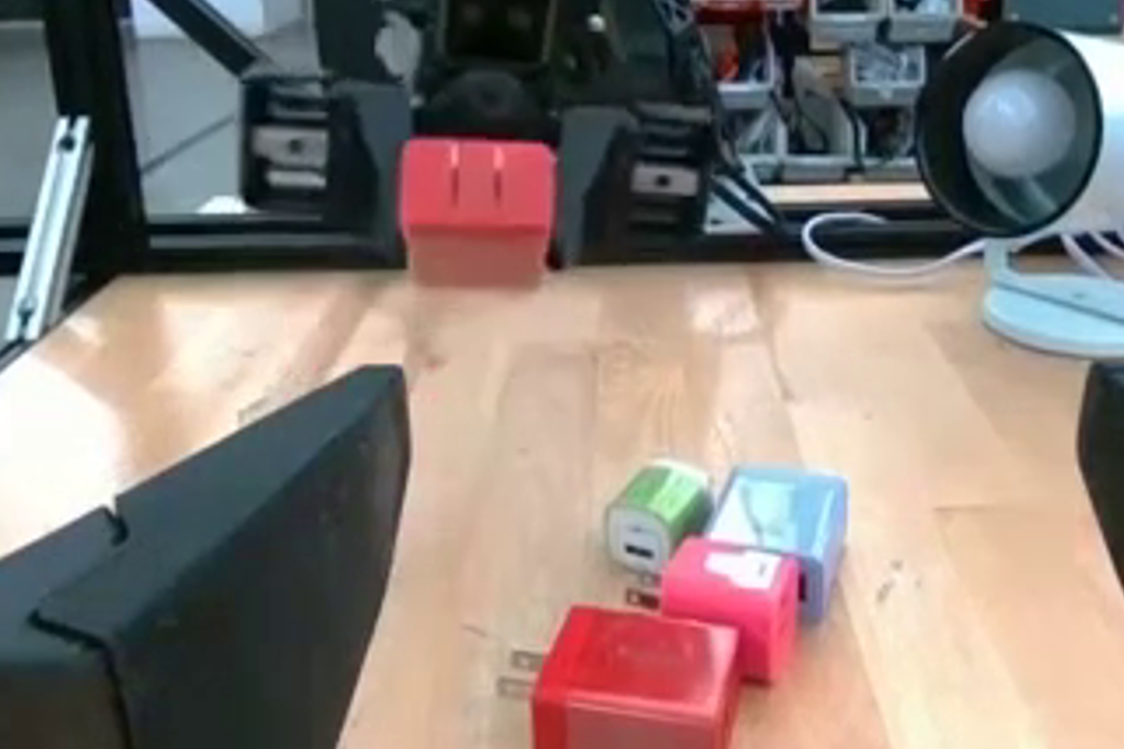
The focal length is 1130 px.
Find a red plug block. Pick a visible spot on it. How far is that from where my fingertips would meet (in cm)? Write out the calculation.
Where the fingertips would meet: at (744, 403), depth ≈ 10.9 cm
Red plug block: at (639, 670), depth ≈ 32.4 cm
Forward = object depth - fingertip depth = 32.4 - 10.9 = 21.5 cm
Right of the fingertips ≈ -0.9 cm
Down from the fingertips ≈ 11.3 cm
Total distance = √(forward² + right² + down²) = √(21.5² + (-0.9)² + 11.3²) = 24.3 cm
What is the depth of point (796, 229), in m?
0.736
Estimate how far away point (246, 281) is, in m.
0.713
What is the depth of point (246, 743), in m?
0.073
